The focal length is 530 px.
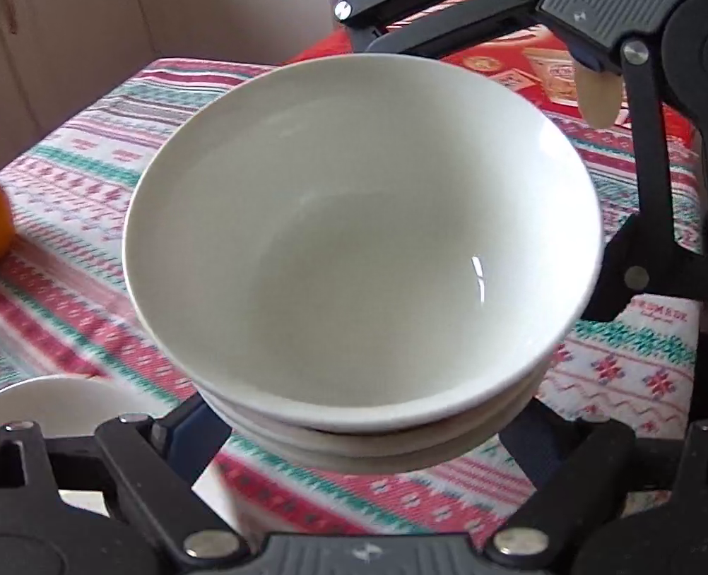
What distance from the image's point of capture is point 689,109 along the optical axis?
0.12 metres

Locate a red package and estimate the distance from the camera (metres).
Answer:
(550, 66), 0.498 metres

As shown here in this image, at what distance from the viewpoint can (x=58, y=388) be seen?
212 mm

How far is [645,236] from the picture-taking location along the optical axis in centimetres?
12.8

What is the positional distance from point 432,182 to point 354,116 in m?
0.03

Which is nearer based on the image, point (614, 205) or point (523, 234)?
point (523, 234)

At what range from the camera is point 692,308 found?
0.26 metres

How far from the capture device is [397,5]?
0.17 metres

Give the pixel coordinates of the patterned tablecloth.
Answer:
(76, 285)

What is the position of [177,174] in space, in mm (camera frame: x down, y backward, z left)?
(-30, -133, 47)

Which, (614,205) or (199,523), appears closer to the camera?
(199,523)

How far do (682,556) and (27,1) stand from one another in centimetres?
120.2

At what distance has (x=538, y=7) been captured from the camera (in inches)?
5.35

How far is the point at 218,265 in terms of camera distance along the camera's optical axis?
140mm

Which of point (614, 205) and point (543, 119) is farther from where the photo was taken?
point (614, 205)

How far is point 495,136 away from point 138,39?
4.147 feet

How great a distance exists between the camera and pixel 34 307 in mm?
310

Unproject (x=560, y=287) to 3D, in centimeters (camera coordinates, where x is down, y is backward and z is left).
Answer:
(0.0, -10.9, -4.5)

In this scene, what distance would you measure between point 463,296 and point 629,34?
0.09 meters
